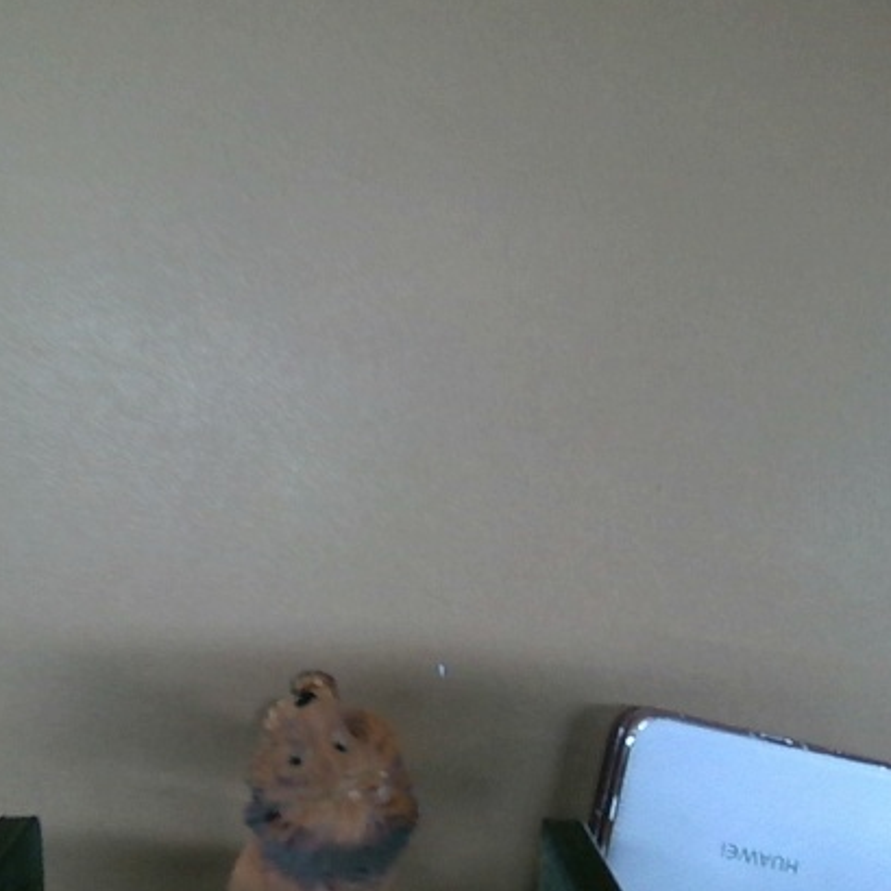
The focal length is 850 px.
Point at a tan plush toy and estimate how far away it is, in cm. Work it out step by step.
Pixel: (332, 809)
Edges: (244, 847), (390, 873)
Apparent size = sqrt((390 - 244)^2 + (873 - 847)^2) = 148 px
Actual size: about 2.9 cm
Depth = focal length * actual size / apparent size = 850 * 2.9 / 148 = 16.7 cm
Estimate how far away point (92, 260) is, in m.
0.215
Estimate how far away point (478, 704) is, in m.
0.216
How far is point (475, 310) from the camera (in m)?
0.218
